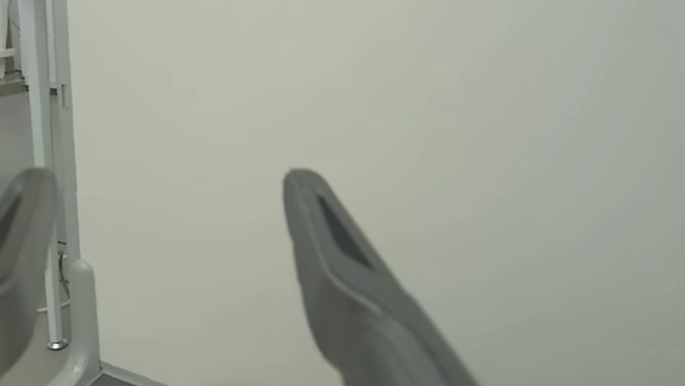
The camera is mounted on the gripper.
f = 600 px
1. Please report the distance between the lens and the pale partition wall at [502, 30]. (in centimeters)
The depth is 60.2 centimeters.
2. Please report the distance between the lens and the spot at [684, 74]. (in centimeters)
The depth is 57.7 centimeters.
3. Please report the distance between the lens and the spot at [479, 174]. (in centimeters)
The depth is 65.0 centimeters.
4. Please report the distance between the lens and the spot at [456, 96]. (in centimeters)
The depth is 63.2 centimeters.
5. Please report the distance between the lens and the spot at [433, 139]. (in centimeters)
The depth is 65.1 centimeters.
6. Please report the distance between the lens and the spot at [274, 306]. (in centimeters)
The depth is 77.3 centimeters.
